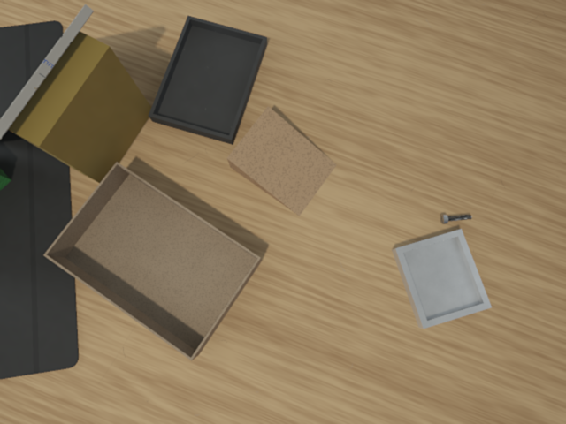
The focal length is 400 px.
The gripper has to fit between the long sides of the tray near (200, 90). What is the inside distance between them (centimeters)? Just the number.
9.3
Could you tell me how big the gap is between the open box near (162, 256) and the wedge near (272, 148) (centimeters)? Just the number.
6.6
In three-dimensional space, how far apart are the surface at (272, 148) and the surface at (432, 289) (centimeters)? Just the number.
23.5
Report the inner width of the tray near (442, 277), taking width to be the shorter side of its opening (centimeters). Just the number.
6.4
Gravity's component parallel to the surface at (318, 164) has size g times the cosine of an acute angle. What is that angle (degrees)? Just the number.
71
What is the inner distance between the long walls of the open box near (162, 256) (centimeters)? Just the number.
11.6
